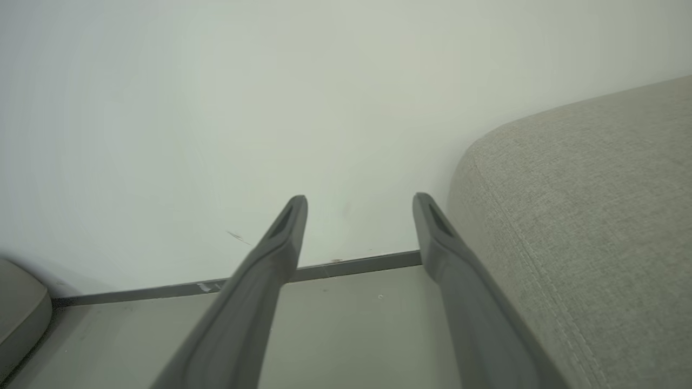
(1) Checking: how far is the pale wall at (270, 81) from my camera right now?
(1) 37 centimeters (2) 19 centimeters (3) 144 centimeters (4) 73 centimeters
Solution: (1)
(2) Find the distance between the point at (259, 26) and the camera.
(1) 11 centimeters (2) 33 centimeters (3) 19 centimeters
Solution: (2)
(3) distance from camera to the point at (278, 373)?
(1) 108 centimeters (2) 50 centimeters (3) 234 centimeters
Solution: (2)
